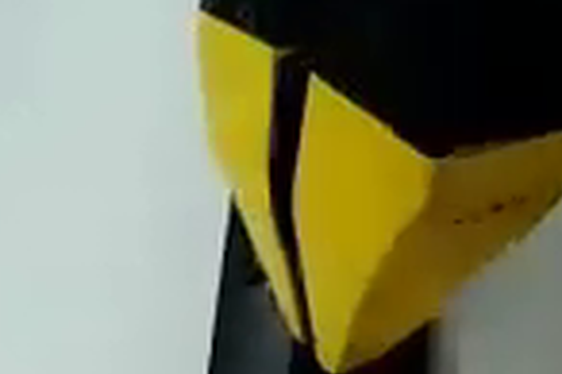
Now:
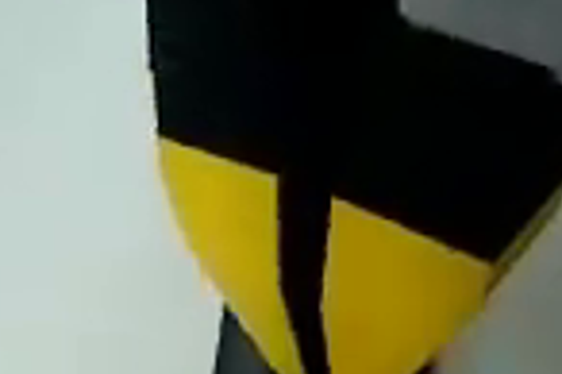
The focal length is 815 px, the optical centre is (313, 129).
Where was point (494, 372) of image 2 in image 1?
[497, 356]
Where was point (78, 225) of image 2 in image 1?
[68, 218]
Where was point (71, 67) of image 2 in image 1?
[55, 52]
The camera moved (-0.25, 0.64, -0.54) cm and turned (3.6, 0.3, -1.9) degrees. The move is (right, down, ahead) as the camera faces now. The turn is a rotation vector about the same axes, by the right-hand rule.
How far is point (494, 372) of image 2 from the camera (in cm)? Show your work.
Match in image 1: (497, 356)
Lens distortion: too large to triangulate
Depth ≈ 14.6 cm
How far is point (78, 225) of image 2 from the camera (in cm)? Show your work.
Match in image 1: (68, 218)
Lens distortion: too large to triangulate
Depth ≈ 16.1 cm
